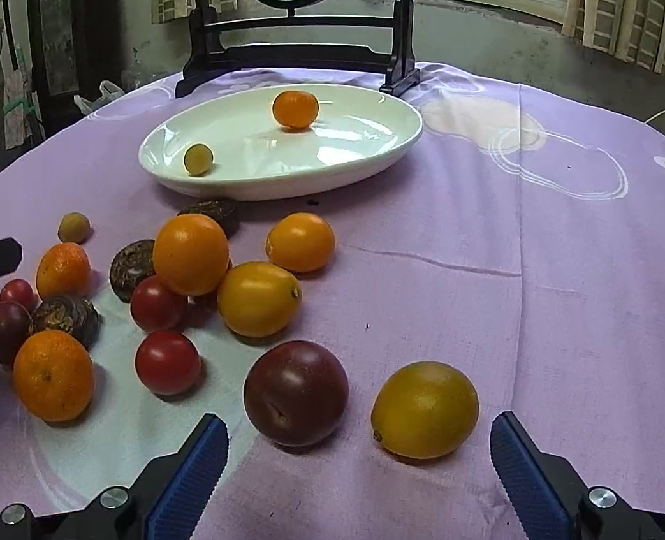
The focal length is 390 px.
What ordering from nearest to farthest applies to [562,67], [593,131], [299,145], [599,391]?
[599,391] < [299,145] < [593,131] < [562,67]

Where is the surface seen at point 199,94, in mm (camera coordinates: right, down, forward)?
(-203, -270, 532)

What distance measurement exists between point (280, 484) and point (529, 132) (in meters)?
0.417

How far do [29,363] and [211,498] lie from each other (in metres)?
0.106

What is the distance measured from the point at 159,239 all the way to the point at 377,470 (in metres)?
0.140

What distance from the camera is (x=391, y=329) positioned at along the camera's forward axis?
195 mm

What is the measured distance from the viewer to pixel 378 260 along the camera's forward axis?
23.6 centimetres

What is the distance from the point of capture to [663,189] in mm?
300

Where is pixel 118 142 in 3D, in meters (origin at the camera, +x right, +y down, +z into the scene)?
(-0.264, -0.163, 0.418)

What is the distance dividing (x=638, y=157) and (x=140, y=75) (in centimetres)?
166.9

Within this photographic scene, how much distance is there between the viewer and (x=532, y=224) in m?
0.259

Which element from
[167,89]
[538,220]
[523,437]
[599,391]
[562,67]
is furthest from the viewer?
[562,67]

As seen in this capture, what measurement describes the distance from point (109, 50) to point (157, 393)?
174.8 cm

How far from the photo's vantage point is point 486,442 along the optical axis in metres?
0.144

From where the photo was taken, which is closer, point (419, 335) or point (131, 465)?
point (131, 465)

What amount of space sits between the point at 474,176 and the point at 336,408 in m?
0.247

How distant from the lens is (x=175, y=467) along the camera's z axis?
0.263 ft

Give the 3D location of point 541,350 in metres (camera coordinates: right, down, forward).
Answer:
(0.106, 0.039, 0.177)

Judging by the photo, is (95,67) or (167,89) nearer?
(167,89)

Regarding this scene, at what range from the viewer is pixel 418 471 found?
137 millimetres

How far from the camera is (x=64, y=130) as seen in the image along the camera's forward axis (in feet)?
1.583

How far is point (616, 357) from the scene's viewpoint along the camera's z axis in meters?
0.167

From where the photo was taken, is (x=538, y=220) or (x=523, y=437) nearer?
(x=523, y=437)
